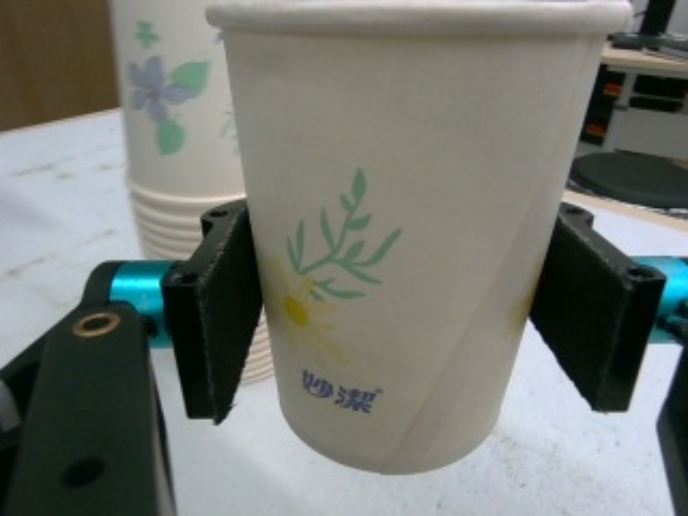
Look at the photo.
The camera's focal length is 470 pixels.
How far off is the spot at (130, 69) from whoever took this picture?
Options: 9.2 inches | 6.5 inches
6.5 inches
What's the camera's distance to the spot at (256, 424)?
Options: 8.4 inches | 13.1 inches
8.4 inches
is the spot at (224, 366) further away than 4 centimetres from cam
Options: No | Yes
Yes
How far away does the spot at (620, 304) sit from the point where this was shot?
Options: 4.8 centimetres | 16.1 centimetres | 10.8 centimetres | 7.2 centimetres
7.2 centimetres
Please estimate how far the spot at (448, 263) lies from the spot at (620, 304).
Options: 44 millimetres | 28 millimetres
28 millimetres
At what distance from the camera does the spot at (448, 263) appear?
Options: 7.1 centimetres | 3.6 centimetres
7.1 centimetres
